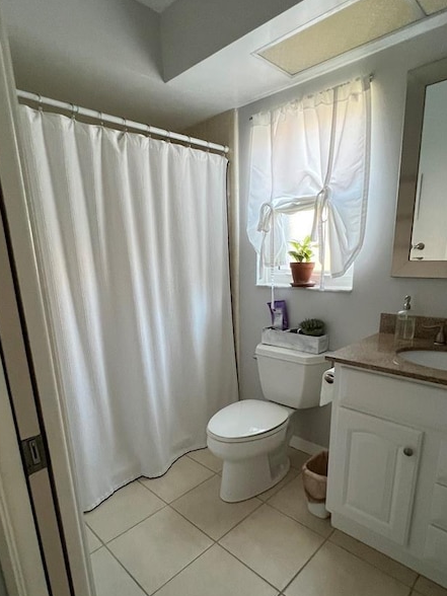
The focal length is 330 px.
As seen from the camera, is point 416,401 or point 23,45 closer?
point 416,401

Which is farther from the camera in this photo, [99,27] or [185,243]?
[185,243]

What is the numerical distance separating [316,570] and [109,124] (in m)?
2.46

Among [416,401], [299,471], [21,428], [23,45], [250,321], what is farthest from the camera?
[250,321]

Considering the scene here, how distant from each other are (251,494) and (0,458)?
1.43 metres

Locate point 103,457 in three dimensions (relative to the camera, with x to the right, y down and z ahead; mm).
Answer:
(-649, 880, 1682)

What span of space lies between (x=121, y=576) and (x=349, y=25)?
2388mm

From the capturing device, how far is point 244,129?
219 cm

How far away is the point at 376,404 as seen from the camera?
1216mm

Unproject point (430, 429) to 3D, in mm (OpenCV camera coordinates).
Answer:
(724, 470, 1105)

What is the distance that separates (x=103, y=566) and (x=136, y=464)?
23.1 inches

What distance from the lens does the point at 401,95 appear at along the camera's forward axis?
1.61 metres

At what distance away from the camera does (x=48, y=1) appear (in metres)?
1.42

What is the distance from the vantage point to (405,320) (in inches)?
60.7

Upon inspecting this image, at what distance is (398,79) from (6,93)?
5.39ft

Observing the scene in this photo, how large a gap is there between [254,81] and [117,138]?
0.75 m

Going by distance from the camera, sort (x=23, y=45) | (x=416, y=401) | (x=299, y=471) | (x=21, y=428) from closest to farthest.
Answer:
(x=21, y=428) → (x=416, y=401) → (x=23, y=45) → (x=299, y=471)

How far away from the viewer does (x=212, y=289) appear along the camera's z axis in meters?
2.16

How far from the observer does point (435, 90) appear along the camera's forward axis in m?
1.54

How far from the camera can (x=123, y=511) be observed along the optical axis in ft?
5.12

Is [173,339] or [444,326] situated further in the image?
[173,339]

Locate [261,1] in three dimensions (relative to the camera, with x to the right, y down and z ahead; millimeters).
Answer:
(136, -1052, 1389)

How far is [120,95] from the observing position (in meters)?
1.90
